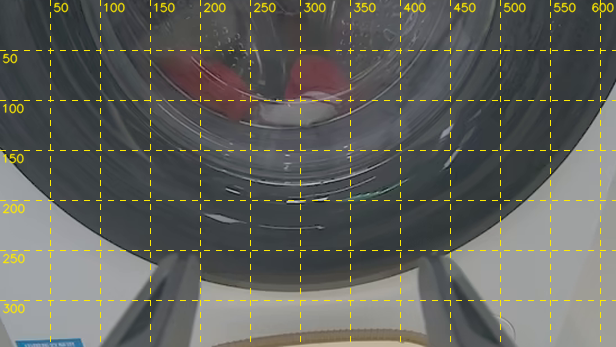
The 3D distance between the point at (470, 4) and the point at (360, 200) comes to 0.167 meters.
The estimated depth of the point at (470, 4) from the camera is 0.400 meters.
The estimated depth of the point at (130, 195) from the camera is 0.410 meters.
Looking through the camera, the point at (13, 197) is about 0.438 meters away.
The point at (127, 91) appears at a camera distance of 0.419 meters.
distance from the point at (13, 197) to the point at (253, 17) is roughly 0.243 meters
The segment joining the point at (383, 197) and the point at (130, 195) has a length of 0.191 meters.
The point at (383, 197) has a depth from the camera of 0.425 meters.
